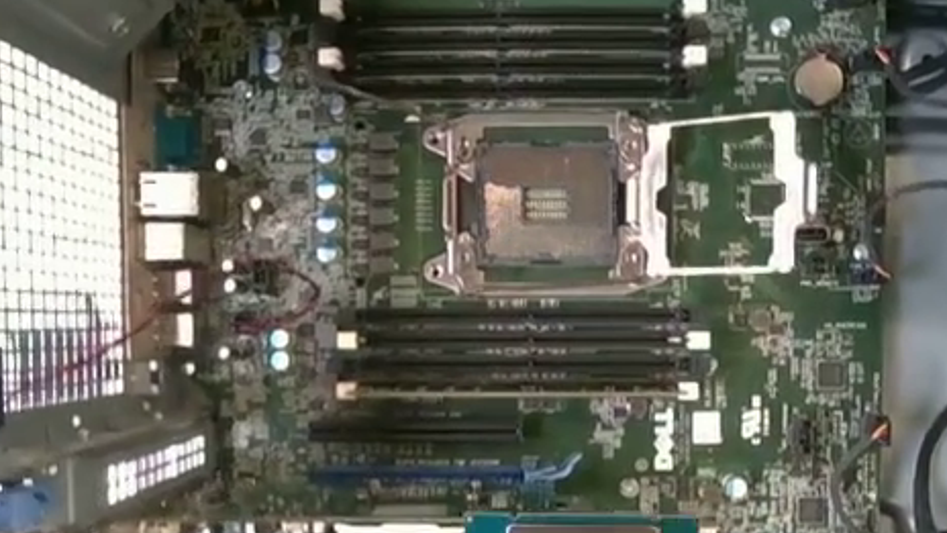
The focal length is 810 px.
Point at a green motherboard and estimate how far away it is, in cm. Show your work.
Location: (545, 266)
Opposite edges: (215, 324), (880, 316)
Size in pixels = √((880 - 215)² + (324 - 316)²) = 665 px
Physical size ≈ 28.5 cm
Depth = focal length × physical size / size in pixels = 810 × 28.5 / 665 = 34.7 cm
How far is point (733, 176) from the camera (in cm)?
34.2
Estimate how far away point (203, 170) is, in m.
0.342
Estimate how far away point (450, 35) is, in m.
0.339
